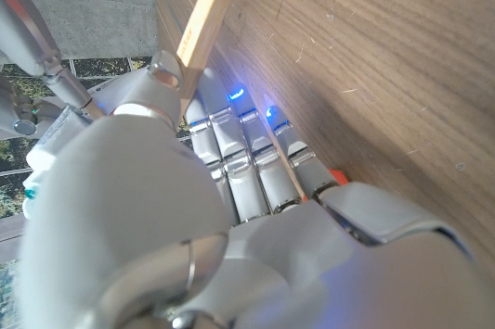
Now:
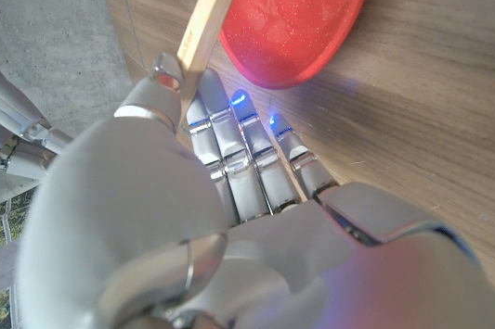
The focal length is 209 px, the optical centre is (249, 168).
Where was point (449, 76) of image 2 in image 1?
out of view
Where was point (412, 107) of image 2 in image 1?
[431, 12]
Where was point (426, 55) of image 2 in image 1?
out of view
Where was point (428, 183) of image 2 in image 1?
[414, 120]
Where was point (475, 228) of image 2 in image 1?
[445, 180]
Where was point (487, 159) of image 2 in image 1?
[493, 88]
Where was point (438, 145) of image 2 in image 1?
[444, 67]
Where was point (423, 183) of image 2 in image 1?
[410, 119]
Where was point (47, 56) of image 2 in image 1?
out of view
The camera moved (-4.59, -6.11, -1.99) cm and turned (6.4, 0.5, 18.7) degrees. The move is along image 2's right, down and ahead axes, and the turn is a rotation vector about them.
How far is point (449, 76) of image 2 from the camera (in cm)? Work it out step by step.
In image 1: out of view, so can't triangulate
Depth ≈ 13.7 cm
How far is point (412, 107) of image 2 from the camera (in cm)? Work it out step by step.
In image 1: (431, 12)
Lens distortion: small, but non-square pixels can throw off triangulation
Depth ≈ 15.8 cm
